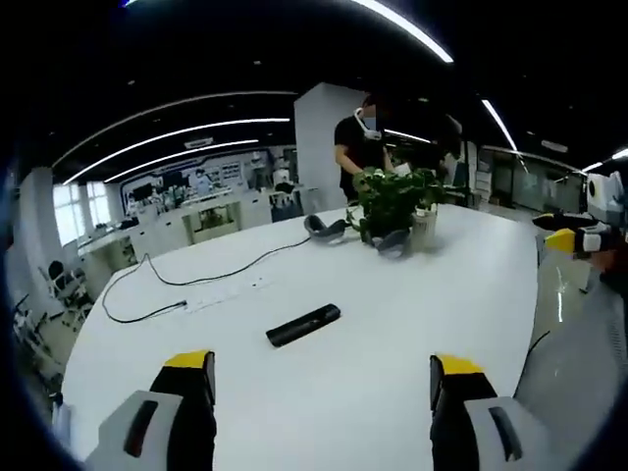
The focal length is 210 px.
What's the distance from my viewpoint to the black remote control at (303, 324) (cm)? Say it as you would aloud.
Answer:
thirty-seven centimetres
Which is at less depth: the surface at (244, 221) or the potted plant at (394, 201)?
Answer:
the potted plant at (394, 201)
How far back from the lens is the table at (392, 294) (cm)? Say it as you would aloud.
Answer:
forty-five centimetres
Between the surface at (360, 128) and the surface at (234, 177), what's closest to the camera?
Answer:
the surface at (360, 128)
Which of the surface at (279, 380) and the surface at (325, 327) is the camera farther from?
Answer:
the surface at (325, 327)
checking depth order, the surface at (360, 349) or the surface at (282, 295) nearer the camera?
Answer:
the surface at (360, 349)
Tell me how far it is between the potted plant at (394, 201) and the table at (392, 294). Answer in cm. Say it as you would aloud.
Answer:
thirty-three centimetres
